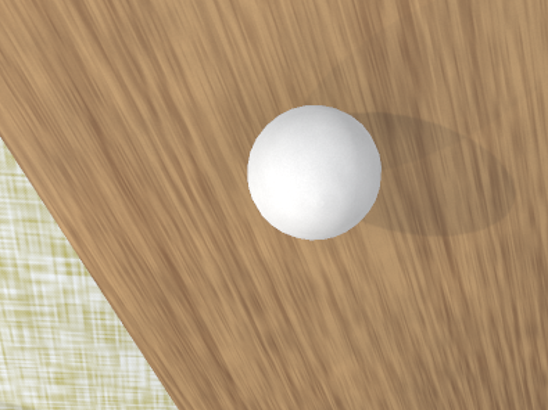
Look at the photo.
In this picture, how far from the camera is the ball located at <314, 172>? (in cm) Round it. 25 cm
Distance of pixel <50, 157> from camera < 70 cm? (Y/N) Y
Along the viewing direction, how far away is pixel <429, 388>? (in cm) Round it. 40 cm
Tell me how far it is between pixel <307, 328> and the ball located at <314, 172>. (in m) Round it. 0.15 m
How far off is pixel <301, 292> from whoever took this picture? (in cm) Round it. 36 cm
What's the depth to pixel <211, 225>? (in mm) 337 mm
